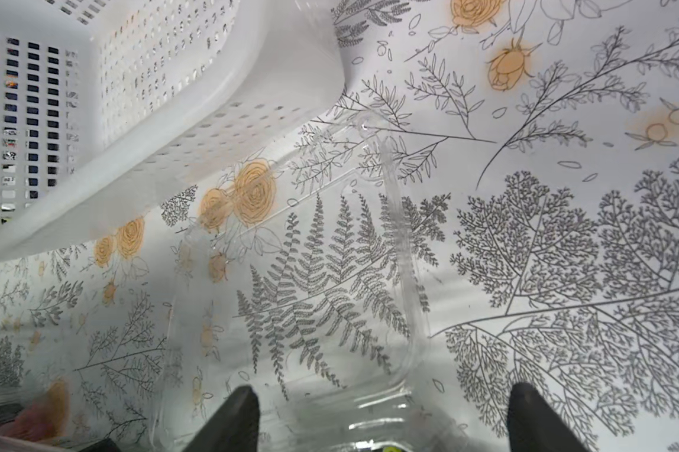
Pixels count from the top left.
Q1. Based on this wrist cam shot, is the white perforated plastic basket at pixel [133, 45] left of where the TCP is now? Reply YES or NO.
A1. YES

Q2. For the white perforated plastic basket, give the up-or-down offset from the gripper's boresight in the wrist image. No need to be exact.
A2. 3 centimeters up.

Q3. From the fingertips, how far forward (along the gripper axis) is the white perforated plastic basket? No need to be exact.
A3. The white perforated plastic basket: 31 centimeters.

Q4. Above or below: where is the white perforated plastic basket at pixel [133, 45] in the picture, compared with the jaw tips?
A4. The white perforated plastic basket at pixel [133, 45] appears above the jaw tips in the picture.

